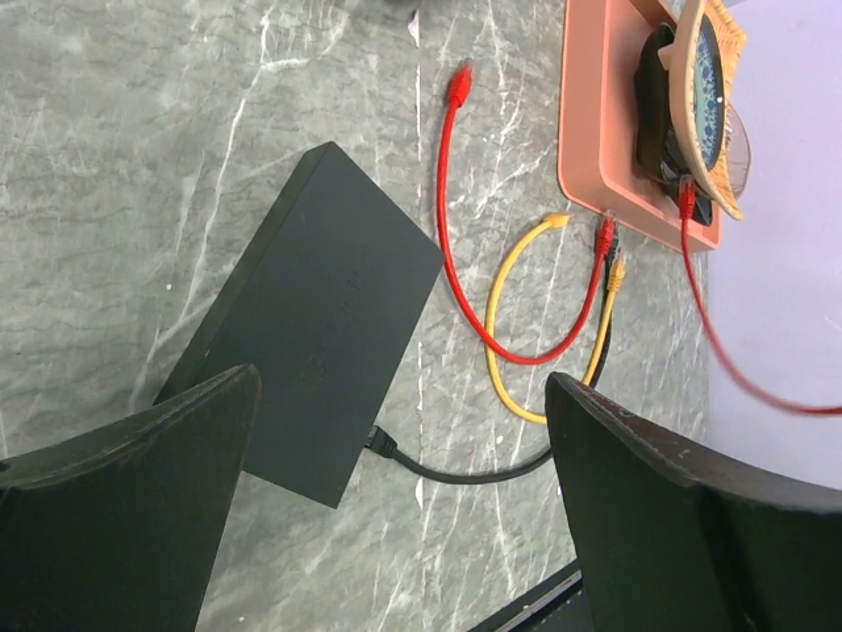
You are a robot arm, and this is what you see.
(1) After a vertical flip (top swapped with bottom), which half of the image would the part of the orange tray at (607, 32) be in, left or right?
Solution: Right.
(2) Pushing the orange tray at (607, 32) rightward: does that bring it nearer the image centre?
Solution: No.
